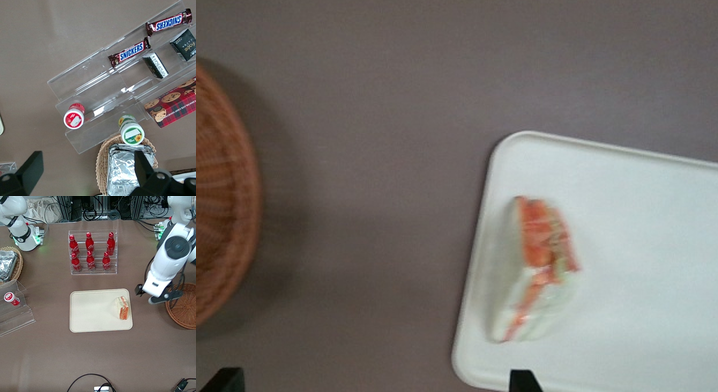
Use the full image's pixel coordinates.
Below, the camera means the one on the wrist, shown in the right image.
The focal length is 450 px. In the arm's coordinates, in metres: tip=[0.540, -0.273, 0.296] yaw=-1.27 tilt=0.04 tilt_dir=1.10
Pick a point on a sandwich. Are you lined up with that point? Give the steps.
Sandwich: at (539, 268)
Going straight down, the gripper lands at: (409, 243)
Gap right in the picture ≈ 0.106 m
Gap up in the picture ≈ -0.005 m
Picture right, in the arm's axes = (cos(yaw), sin(yaw)) = (cos(-1.27), sin(-1.27)) = (0.296, -0.955)
Picture up, in the arm's axes = (-sin(yaw), cos(yaw)) = (0.955, 0.296)
Move = gap right × picture right + gap up × picture up = 0.106 × (0.296, -0.955) + (-0.005) × (0.955, 0.296) = (0.027, -0.103) m
Target = tip + move = (0.540, -0.273) + (0.027, -0.103) = (0.567, -0.376) m
Length of the move = √(0.027² + (-0.103)²) = 0.106 m
Lined up (within 0.02 m)? 0.106 ≥ 0.02, so no
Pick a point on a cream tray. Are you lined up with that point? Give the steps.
Cream tray: at (687, 295)
Going straight down, the gripper lands at: (409, 243)
Gap right in the picture ≈ 0.283 m
Gap up in the picture ≈ -0.056 m
Picture right, in the arm's axes = (cos(yaw), sin(yaw)) = (cos(-1.27), sin(-1.27)) = (0.296, -0.955)
Picture up, in the arm's axes = (-sin(yaw), cos(yaw)) = (0.955, 0.296)
Move = gap right × picture right + gap up × picture up = 0.283 × (0.296, -0.955) + (-0.056) × (0.955, 0.296) = (0.030, -0.287) m
Target = tip + move = (0.540, -0.273) + (0.030, -0.287) = (0.570, -0.560) m
Length of the move = √(0.030² + (-0.287)²) = 0.289 m
Lined up (within 0.02 m)? 0.289 ≥ 0.02, so no
